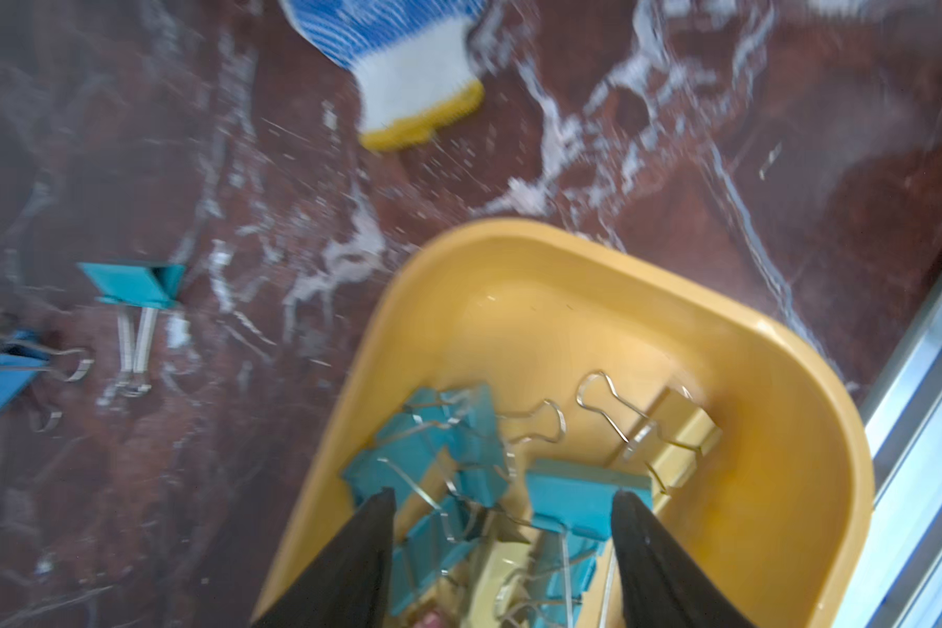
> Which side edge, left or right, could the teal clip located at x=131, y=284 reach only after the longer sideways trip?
Right
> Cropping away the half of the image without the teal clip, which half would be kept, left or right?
Left
